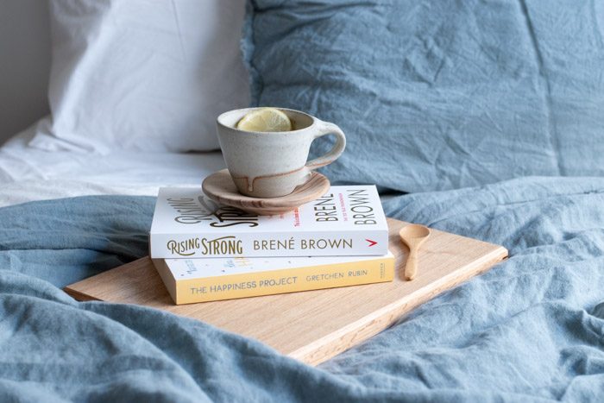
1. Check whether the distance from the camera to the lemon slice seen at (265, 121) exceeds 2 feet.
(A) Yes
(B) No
(A) Yes
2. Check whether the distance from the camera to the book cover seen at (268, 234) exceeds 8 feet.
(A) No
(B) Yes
(A) No
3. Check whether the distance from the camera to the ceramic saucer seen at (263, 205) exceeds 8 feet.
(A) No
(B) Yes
(A) No
